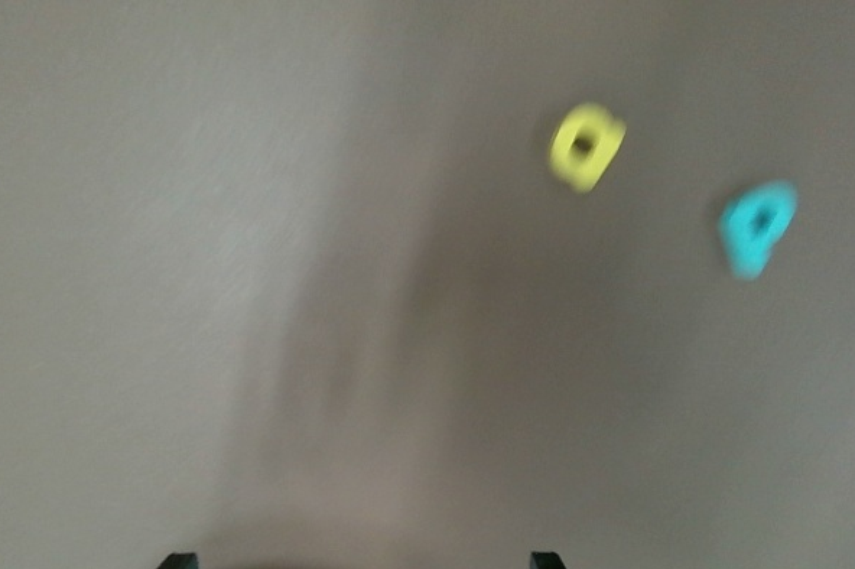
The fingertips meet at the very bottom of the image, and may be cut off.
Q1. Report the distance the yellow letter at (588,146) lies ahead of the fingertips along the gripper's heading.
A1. 8 cm more.

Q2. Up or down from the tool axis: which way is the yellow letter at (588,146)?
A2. To aim directly at the yellow letter at (588,146), the end effector must shift, in its own frame, up.

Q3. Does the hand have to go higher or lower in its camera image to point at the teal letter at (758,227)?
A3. Head up to aim at the teal letter at (758,227).

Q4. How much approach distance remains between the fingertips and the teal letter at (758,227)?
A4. 9 cm more.

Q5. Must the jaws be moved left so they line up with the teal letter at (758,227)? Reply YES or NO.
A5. NO

